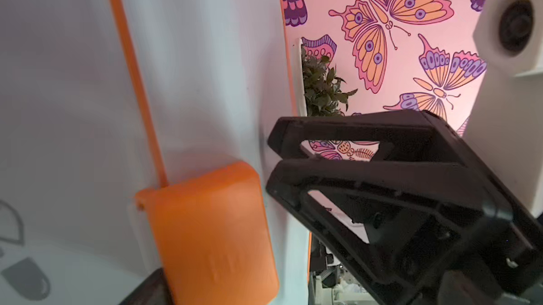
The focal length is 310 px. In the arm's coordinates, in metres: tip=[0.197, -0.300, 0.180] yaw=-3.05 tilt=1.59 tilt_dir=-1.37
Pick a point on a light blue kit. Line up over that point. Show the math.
Light blue kit: at (9, 60)
Going straight down, the gripper lands at: (264, 294)
Offset right in the picture ≈ -0.078 m
Offset up in the picture ≈ 0.013 m
Picture right, in the arm's axes = (cos(yaw), sin(yaw)) = (cos(-3.05), sin(-3.05)) = (-0.996, -0.091)
Picture up, in the arm's axes = (-sin(yaw), cos(yaw)) = (0.091, -0.996)
Move = offset right * picture right + offset up * picture up = -0.078 * (-0.996, -0.091) + 0.013 * (0.091, -0.996) = (0.079, -0.006) m
Goal = tip + move = (0.197, -0.300) + (0.079, -0.006) = (0.276, -0.306) m
Length of the move = sqrt(0.079^2 + (-0.006)^2) = 0.079 m
Lined up before moving (within 0.02 m)? 0.079 >= 0.02, so no
